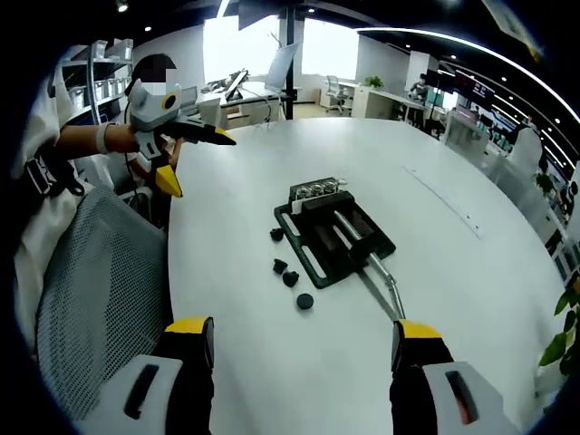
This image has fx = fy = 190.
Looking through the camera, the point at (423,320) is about 19.0 centimeters away.
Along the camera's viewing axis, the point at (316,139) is 53.4 centimeters out.
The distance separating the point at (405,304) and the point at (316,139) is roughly 50.1 centimeters.
